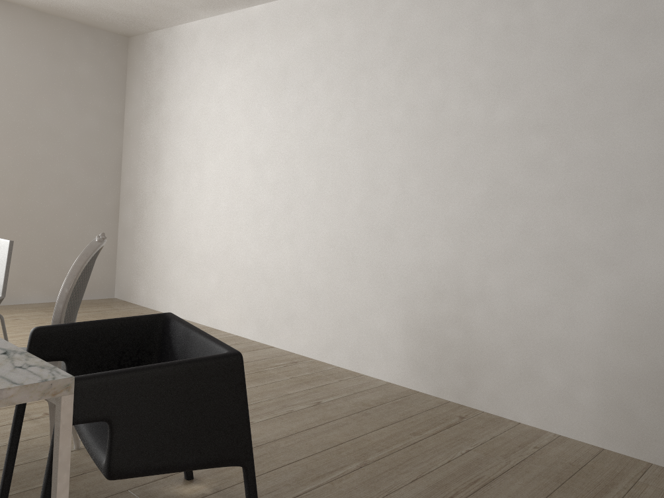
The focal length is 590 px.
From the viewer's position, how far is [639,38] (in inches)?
100

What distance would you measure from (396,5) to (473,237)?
143 cm

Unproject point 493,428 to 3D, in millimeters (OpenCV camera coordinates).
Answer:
(765, 851, 2780)

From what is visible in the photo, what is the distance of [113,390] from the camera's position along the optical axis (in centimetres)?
132

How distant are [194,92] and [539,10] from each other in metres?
2.76

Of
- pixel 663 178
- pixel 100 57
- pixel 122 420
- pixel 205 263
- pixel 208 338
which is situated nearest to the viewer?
pixel 122 420

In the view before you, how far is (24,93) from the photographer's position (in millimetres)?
4676

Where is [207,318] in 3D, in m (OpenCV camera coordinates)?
(-0.96, 0.54, 4.53)

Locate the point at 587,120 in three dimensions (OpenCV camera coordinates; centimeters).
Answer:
(117, -59, 269)

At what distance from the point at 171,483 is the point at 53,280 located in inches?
140

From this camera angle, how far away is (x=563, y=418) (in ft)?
9.05

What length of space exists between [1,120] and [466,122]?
3620 mm

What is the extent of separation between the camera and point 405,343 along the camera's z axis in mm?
3339

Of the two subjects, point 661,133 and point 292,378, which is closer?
point 661,133

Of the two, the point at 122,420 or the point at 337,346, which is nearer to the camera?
the point at 122,420

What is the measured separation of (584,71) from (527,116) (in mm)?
317

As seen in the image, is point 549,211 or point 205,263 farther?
point 205,263

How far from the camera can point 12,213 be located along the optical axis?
15.4ft

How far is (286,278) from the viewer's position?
13.0 ft

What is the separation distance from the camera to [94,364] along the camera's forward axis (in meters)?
1.81

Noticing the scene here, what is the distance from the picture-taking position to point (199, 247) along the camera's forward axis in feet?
15.1

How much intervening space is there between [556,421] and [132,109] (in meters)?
4.30

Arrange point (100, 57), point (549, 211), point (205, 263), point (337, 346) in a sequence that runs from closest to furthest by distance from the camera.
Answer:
point (549, 211)
point (337, 346)
point (205, 263)
point (100, 57)
